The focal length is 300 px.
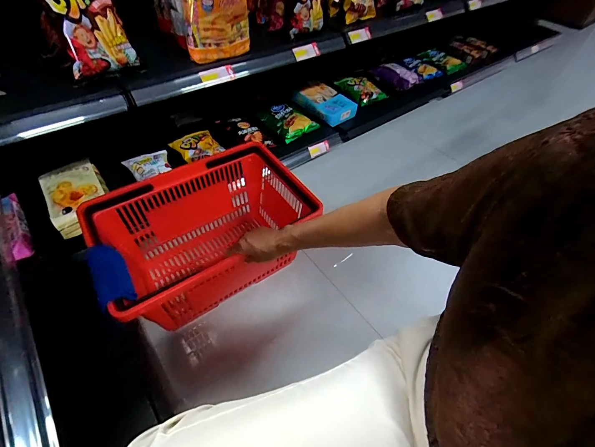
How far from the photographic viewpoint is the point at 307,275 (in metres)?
0.87

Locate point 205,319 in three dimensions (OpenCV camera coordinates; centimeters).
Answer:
(-25.0, 26.2, 82.5)

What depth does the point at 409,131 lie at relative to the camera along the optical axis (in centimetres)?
147.4

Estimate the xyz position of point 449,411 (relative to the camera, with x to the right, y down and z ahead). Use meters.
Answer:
(0.133, 0.165, 0.266)

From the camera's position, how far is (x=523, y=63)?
62.58 inches

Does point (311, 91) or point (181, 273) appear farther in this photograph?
point (311, 91)

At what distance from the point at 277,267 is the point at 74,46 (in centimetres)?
68.2

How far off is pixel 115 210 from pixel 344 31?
878 mm

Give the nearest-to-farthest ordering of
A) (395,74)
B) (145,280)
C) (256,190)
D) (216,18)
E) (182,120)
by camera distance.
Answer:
1. (216,18)
2. (145,280)
3. (256,190)
4. (182,120)
5. (395,74)

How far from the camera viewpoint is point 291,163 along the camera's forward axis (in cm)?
113.4

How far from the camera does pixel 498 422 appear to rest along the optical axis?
248 millimetres

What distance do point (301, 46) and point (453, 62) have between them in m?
0.90

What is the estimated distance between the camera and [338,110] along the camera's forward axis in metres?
1.15

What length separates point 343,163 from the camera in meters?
1.18

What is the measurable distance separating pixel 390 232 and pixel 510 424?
0.26 m

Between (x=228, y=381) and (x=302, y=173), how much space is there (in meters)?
0.74

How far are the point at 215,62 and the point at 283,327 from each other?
74.7cm

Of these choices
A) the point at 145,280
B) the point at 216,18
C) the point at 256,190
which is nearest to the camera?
the point at 216,18

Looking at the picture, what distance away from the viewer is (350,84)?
1.24 metres

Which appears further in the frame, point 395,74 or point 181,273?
point 395,74

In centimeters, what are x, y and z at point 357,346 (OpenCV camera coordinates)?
(16.5, 33.7, 83.0)

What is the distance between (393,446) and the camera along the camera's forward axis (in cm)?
32.6

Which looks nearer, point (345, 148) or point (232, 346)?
point (232, 346)
